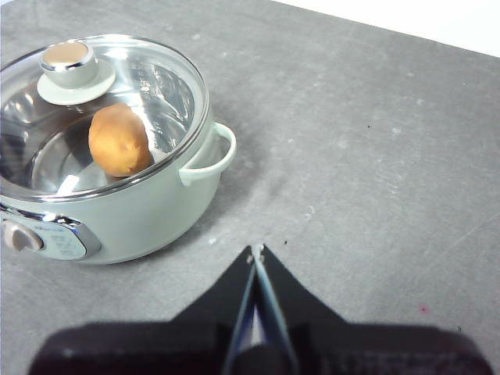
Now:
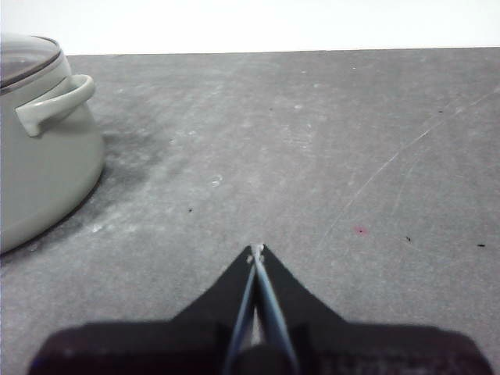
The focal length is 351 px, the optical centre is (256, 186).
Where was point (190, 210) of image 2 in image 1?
[285, 242]
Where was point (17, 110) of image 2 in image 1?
[180, 171]
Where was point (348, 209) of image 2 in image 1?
[417, 282]
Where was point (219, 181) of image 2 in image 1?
[311, 215]
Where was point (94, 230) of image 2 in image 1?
[210, 241]
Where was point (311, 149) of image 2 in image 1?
[398, 197]
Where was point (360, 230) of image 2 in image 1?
[423, 309]
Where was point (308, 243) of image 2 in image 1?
[379, 309]
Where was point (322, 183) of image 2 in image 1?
[401, 244]
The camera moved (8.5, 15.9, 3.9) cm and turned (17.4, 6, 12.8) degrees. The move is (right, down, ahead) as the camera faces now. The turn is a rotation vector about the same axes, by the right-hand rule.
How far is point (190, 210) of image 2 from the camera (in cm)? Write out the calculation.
Same point in image 1: (285, 242)
Lens distortion: small
Corrected for the turn = (285, 242) rotated by (-17.4, -6, -12.8) degrees = (275, 355)
Disparity in y = 355 - 210 = 145 px
Pixels from centre = 355 - 186 = 169 px
Depth = (focal length · move down - pixels from centre · move ahead) / disparity = (351 · 15.9 - 169 · 3.9) / 145 = (5580.9 - 659.1) / 145 = 4921.8 / 145 = 33.9 cm
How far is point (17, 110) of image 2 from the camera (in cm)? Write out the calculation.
Same point in image 1: (180, 171)
Lens distortion: small
Corrected for the turn = (180, 171) rotated by (-17.4, -6, -12.8) degrees = (147, 303)
Disparity in y = 303 - 110 = 193 px
Pixels from centre = 303 - 186 = 117 px
Depth = (focal length · move down - pixels from centre · move ahead) / disparity = (351 · 15.9 - 117 · 3.9) / 193 = (5580.9 - 456.3) / 193 = 5124.6 / 193 = 26.6 cm
